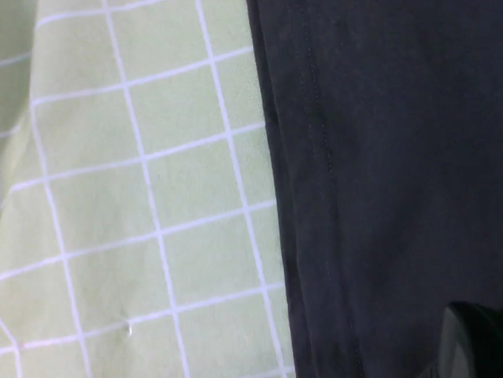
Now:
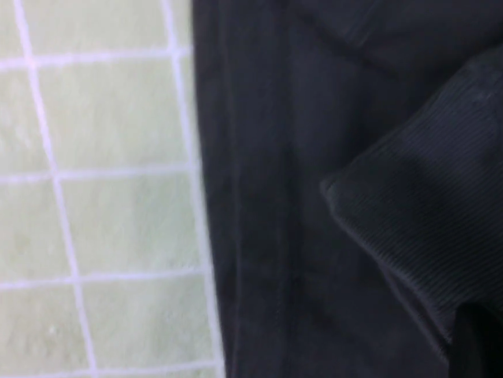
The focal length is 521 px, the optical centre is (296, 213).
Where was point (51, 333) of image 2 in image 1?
out of view
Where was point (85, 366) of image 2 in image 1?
out of view
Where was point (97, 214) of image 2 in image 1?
out of view
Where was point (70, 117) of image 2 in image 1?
out of view
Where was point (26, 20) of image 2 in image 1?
[189, 362]
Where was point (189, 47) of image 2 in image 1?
[293, 366]
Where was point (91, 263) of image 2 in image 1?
out of view
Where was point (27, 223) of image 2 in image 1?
out of view
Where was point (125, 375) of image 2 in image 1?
out of view
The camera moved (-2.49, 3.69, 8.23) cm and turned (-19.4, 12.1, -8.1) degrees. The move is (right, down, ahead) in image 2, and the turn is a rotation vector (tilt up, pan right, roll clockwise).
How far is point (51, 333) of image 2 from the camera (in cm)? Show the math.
Match in image 1: out of view, so can't triangulate
Depth ≈ 19.7 cm
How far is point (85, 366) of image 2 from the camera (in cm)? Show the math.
Match in image 1: out of view, so can't triangulate
Depth ≈ 20.1 cm
